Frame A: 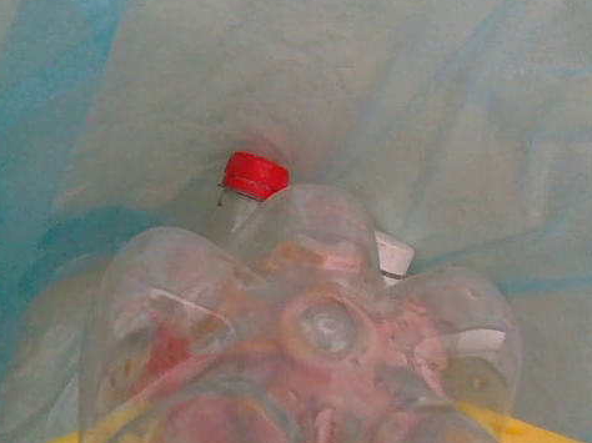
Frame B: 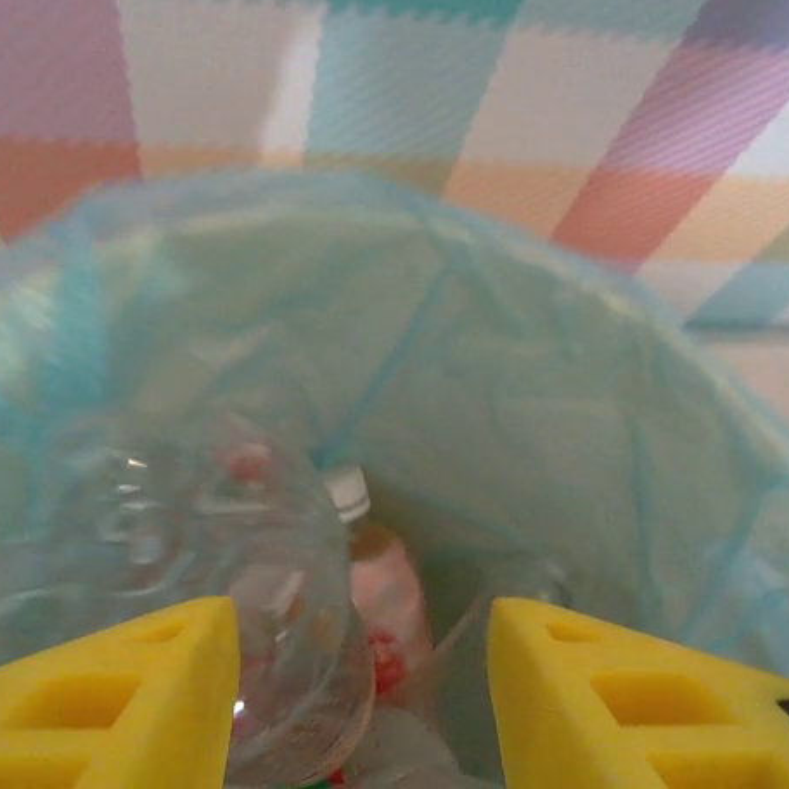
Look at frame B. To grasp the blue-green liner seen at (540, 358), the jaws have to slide right.
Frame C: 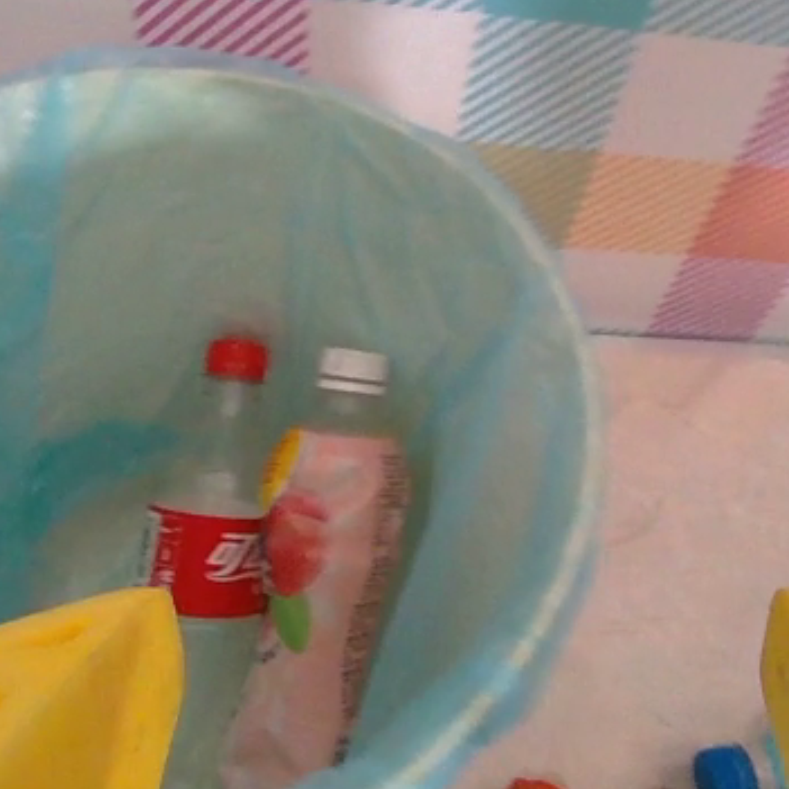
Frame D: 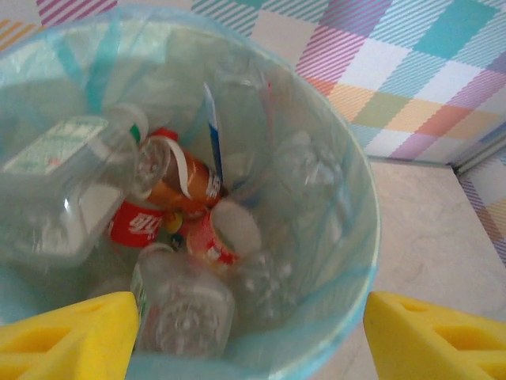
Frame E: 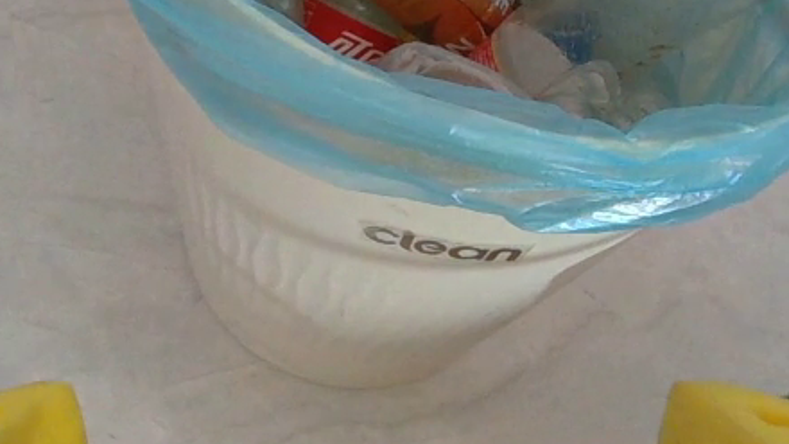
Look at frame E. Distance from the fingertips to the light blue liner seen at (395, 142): 0.076 m.
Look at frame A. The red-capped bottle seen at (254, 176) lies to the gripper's left.
